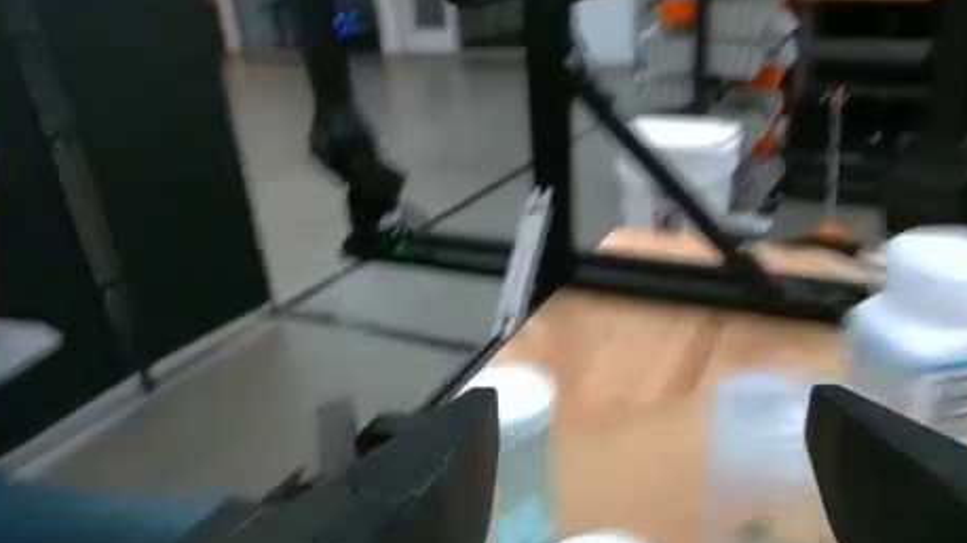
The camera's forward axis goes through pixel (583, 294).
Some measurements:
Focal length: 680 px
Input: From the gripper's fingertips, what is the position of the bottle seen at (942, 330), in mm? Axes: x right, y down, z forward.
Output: (97, -8, 94)
